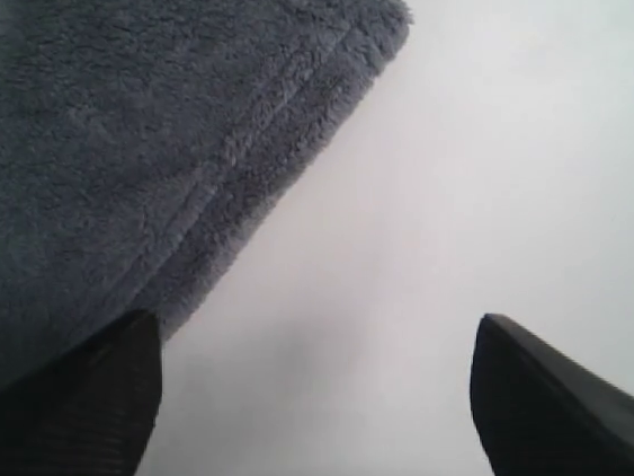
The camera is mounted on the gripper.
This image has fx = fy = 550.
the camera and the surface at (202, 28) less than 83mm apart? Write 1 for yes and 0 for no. 0
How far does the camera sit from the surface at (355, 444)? ~176mm
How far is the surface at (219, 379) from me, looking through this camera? ~168mm
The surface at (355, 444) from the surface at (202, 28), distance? ~132mm
